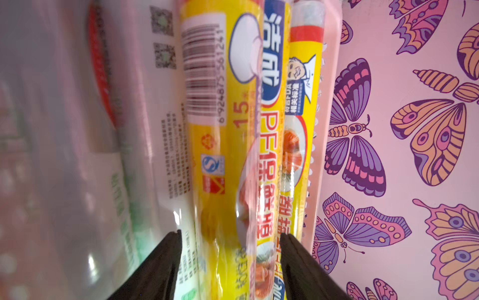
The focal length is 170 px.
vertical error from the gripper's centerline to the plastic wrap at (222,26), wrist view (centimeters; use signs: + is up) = +9.8
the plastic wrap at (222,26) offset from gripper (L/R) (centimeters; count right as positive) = -0.4
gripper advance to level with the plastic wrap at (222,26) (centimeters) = 1.7
